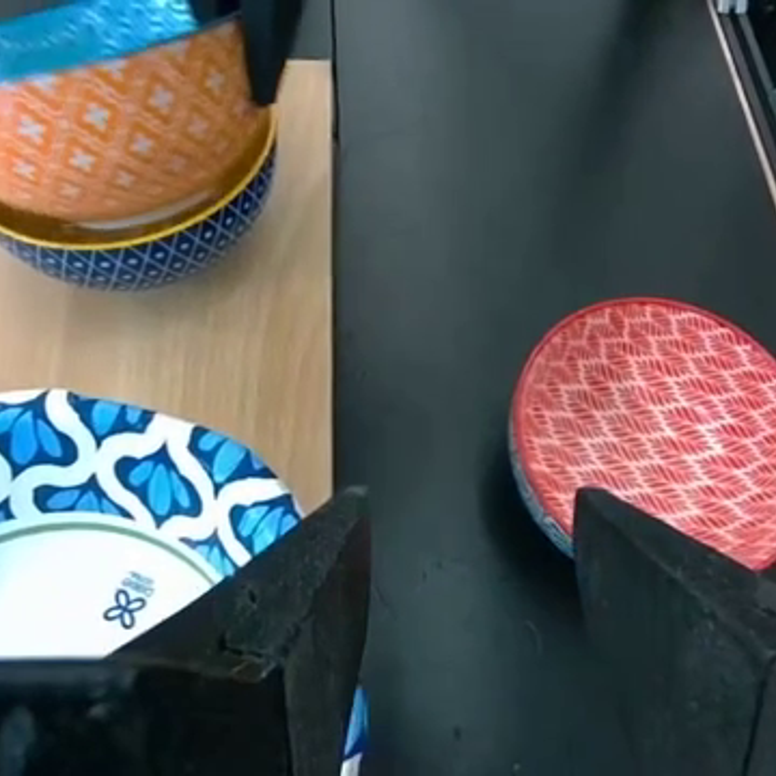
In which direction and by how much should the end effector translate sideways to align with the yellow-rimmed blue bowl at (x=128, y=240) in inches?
The sideways correction needed to align the end effector with the yellow-rimmed blue bowl at (x=128, y=240) is 4.3 inches left.

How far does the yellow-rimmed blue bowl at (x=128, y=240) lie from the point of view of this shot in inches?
The camera sees the yellow-rimmed blue bowl at (x=128, y=240) at a depth of 9.5 inches.

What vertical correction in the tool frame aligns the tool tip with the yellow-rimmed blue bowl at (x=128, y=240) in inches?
In the gripper's frame, the yellow-rimmed blue bowl at (x=128, y=240) sits relative to its pointing line, up or down, at 0.9 inches up.

